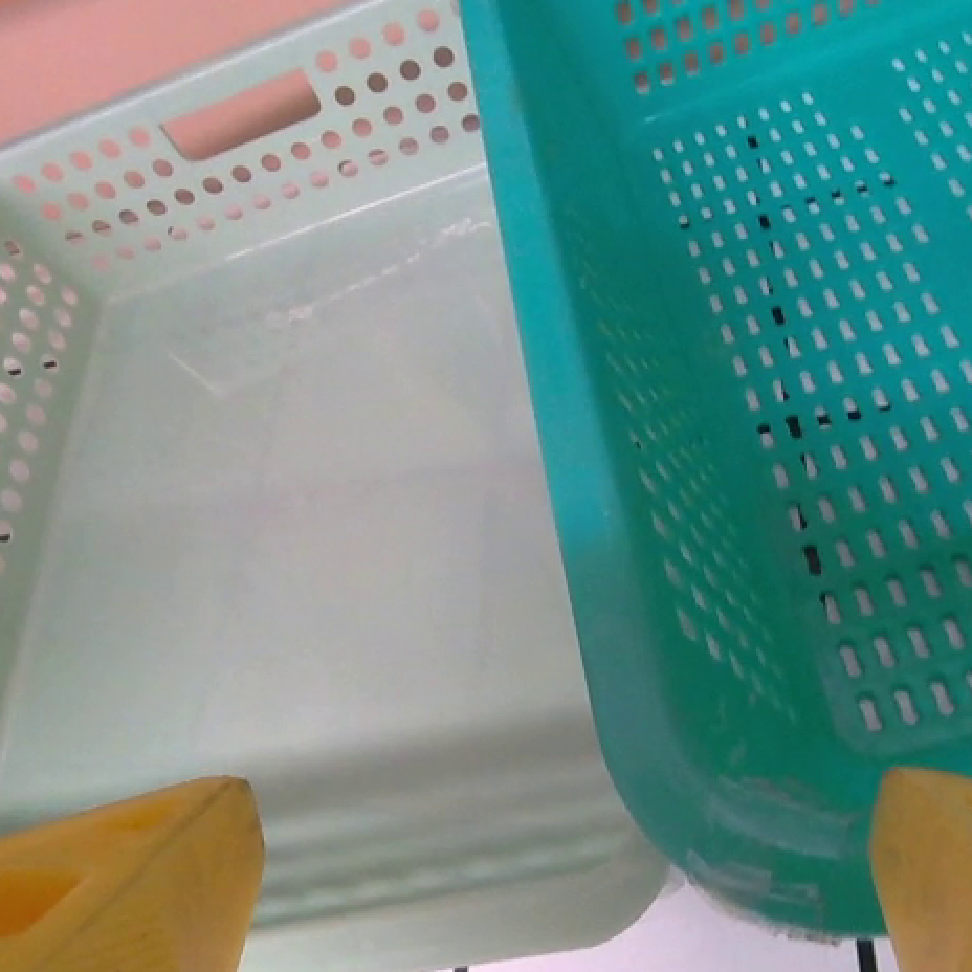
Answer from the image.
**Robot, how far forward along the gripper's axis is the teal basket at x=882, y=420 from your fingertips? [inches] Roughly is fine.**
7 inches more.

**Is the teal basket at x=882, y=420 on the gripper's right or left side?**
From what I can see, right.

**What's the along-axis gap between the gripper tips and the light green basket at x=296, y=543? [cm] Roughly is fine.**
Estimated 19 centimetres.

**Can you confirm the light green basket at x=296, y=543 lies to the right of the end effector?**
No.

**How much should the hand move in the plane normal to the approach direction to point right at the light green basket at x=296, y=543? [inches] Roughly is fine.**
Shift 4 inches left and 3 inches down.

